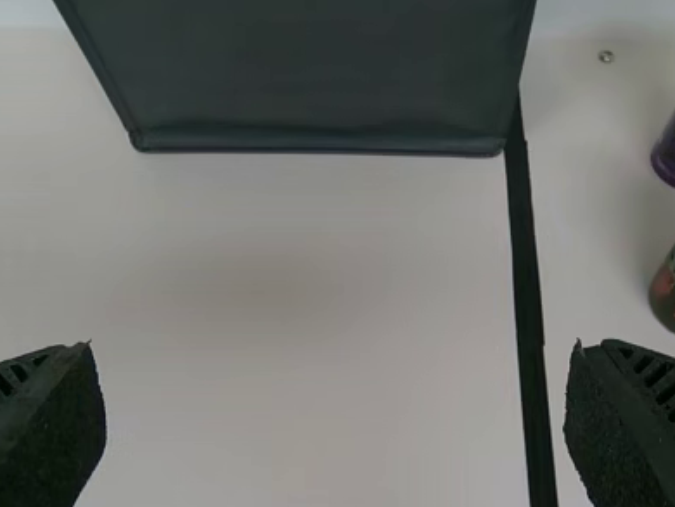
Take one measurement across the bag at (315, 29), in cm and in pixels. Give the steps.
Real size ~ 28.5 cm
Endpoints: (71, 29), (528, 29)
Apparent size = 528 - 71 = 457 px
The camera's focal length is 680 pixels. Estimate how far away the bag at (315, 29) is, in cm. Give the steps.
Distance = focal length * real size / apparent size = 680 * 28.5 / 457 = 42.4 cm
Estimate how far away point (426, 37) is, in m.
0.43
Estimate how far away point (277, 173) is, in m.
0.53
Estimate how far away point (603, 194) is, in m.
0.52
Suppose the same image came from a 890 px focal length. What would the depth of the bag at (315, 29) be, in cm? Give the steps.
Distance = focal length * real size / apparent size = 890 * 28.5 / 457 = 55.5 cm
